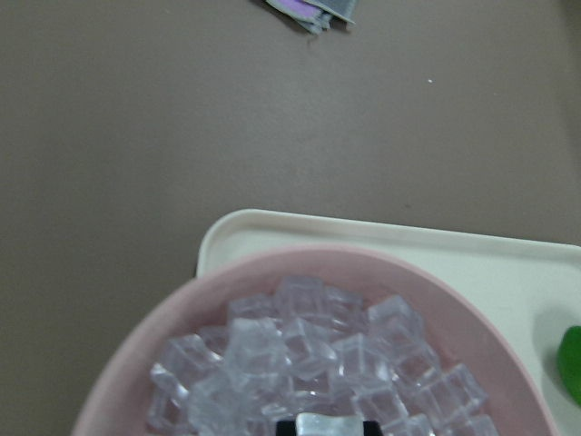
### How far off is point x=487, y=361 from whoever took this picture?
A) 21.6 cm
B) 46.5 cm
A)

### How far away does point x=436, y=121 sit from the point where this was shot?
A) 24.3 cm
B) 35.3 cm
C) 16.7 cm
B)

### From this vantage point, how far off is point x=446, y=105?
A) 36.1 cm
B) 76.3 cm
A)

